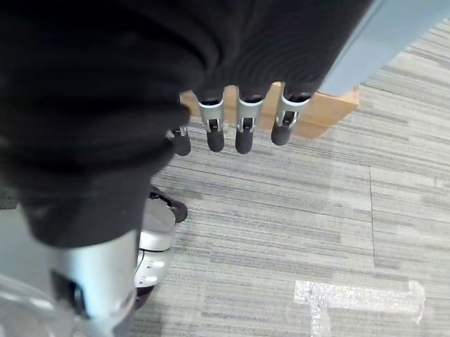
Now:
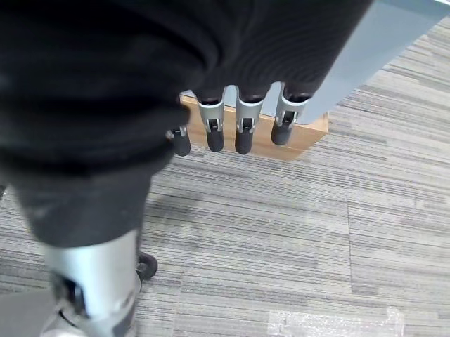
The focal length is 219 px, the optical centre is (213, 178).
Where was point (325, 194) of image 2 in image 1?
[348, 172]
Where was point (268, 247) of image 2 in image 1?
[292, 222]
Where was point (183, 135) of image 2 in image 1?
on the gripper
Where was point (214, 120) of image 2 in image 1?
on the gripper
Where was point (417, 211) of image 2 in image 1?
[437, 190]
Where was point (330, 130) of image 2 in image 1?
[352, 110]
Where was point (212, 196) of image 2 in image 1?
[237, 172]
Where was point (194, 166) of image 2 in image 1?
hidden
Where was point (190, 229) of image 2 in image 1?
[216, 202]
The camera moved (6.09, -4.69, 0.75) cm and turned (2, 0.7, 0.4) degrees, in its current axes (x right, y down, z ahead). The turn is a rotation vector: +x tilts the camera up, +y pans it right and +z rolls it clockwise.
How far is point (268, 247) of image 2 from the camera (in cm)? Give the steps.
Same point in image 1: (292, 222)
Lens distortion: small
Corrected for the turn = (292, 222) rotated by (-2, -0.7, -0.4) degrees = (290, 229)
Disparity in x = 290 - 268 = 22 px
Pixels from centre = 290 - 213 = 77 px
Depth = (focal length · move right - pixels from centre · move ahead) / disparity = (219 · 6.09 - 77 · 0.75) / 22 = (1333.71 - 57.75) / 22 = 1275.96 / 22 = 58.0 cm
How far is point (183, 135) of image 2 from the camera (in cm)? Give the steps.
Same point in image 1: it moves with the camera, so can't triangulate
Depth by eye ≈ 15.8 cm
